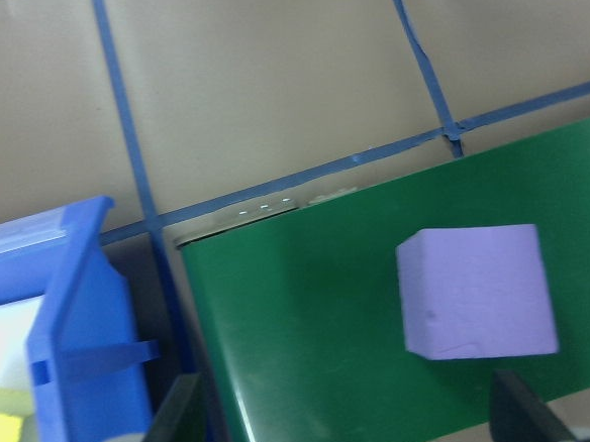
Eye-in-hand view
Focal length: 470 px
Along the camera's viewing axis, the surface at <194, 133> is 15 in out.
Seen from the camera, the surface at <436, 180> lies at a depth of 11 in.
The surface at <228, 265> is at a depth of 11 in.
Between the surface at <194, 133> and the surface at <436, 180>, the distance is 8 in.
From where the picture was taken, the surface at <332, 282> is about 11 in away.
